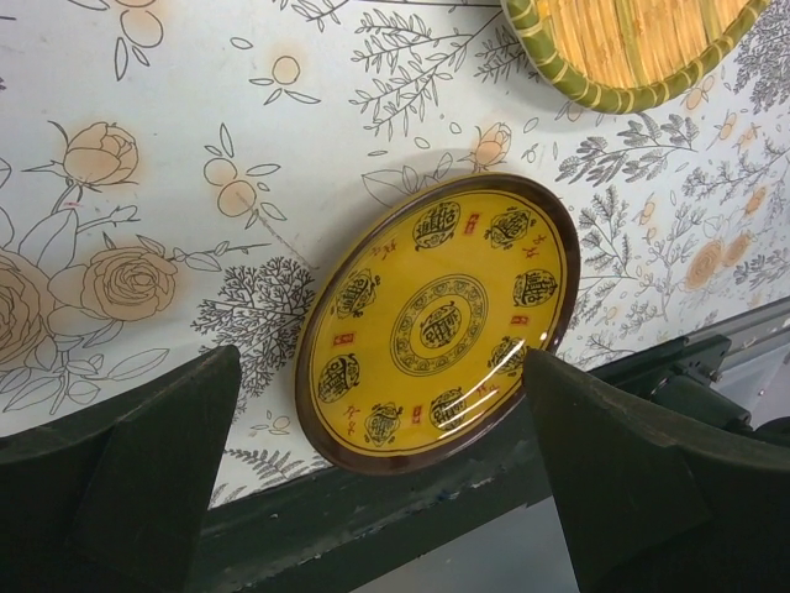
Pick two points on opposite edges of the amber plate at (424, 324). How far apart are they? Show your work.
Real size ≈ 14.5 cm
Edge pixels: (336, 463), (536, 184)
Size in pixels = √((536 − 336)² + (463 − 184)²) = 343 px
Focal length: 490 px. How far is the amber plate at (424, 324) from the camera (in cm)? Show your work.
Distance from the camera = focal length × real size ÷ size in pixels = 490 × 14.5 ÷ 343 = 20.7 cm
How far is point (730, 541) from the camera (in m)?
0.062
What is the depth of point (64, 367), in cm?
15.3
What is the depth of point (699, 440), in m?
0.077
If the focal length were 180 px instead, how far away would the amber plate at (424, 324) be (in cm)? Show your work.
Distance from the camera = focal length × real size ÷ size in pixels = 180 × 14.5 ÷ 343 = 7.6 cm
